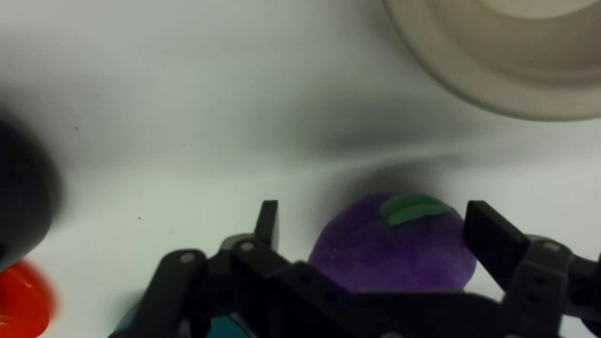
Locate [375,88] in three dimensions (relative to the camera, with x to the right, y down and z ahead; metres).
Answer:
(0.036, -0.041, 0.171)

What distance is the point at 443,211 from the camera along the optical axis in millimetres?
161

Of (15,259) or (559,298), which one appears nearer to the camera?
(559,298)

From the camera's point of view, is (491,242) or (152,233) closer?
(491,242)

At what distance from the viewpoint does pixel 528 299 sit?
0.084 m

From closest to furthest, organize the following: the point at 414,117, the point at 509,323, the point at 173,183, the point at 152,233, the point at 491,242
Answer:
1. the point at 509,323
2. the point at 491,242
3. the point at 414,117
4. the point at 173,183
5. the point at 152,233

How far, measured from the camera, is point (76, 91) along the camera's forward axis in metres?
0.186

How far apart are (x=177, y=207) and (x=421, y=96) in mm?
157

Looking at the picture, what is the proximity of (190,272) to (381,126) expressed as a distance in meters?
0.121

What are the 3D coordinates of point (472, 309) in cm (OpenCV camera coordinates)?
(4.4, 3.6, 8.9)

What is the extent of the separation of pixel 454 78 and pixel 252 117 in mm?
100

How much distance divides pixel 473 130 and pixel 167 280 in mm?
158

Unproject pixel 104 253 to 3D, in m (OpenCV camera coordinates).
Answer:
(-0.138, 0.058, 0.241)

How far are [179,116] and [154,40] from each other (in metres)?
0.039

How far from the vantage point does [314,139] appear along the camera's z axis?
0.613 ft

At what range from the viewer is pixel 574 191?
0.189 m

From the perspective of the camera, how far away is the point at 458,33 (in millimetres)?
127

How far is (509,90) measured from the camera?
0.424 ft

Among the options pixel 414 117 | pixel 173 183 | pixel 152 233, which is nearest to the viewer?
pixel 414 117

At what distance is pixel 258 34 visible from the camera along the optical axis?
0.164m

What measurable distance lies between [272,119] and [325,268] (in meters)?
0.081

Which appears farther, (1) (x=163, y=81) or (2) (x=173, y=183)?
(2) (x=173, y=183)

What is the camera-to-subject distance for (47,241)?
24.0 centimetres
